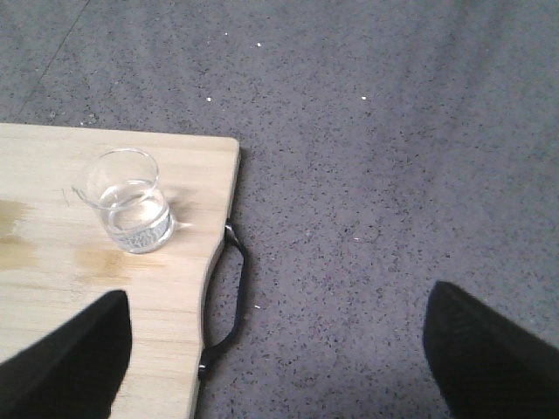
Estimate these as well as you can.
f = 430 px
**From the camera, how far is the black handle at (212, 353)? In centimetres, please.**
27.1 centimeters

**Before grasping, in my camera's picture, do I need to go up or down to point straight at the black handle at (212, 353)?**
down

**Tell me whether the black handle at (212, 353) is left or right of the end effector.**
left

